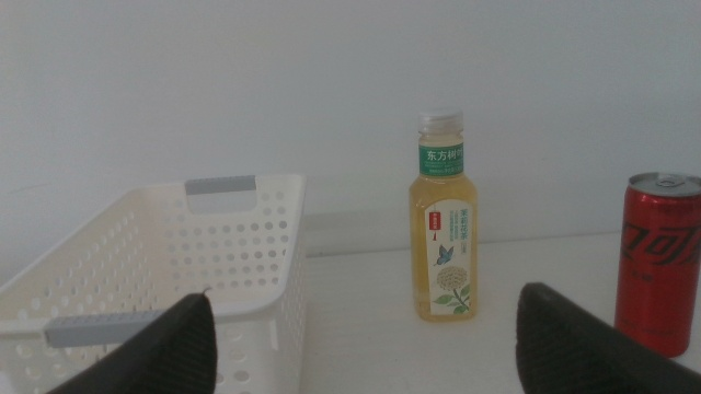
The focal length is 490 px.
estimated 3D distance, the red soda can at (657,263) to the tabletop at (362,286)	31 centimeters
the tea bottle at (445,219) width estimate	6 centimeters
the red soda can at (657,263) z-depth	38 centimeters
